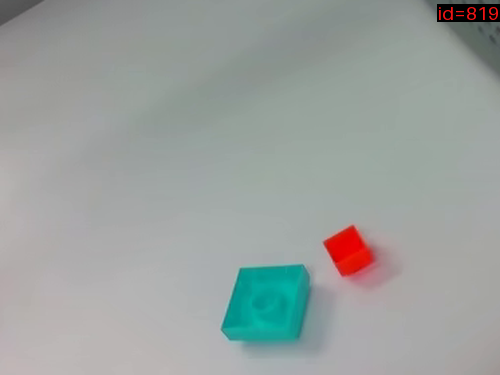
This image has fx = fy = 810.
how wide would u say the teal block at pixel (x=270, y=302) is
Close to 34 mm.
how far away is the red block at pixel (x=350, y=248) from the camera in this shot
Close to 340 mm.
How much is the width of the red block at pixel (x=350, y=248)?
I'd say 16 mm.
